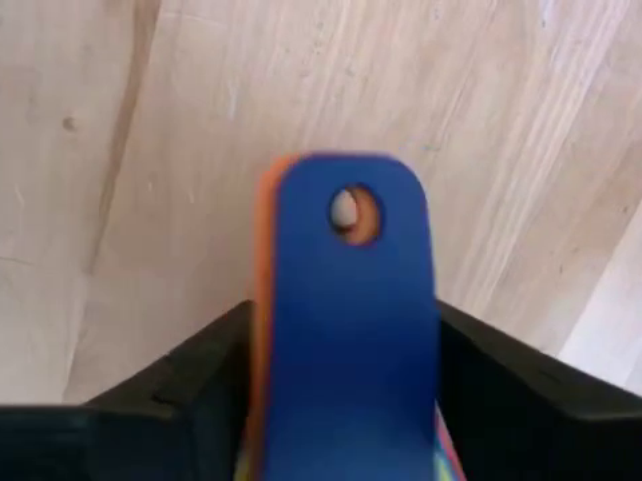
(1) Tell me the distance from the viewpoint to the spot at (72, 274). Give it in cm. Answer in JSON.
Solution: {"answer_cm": 12.4}
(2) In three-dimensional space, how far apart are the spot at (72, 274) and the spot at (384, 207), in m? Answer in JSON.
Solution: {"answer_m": 0.096}
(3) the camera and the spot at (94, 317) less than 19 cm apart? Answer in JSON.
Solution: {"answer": true}
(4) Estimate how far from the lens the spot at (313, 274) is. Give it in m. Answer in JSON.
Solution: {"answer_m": 0.080}
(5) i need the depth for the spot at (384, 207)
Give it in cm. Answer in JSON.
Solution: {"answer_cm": 8.4}
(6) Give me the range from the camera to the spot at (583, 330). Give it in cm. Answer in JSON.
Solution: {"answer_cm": 19.3}
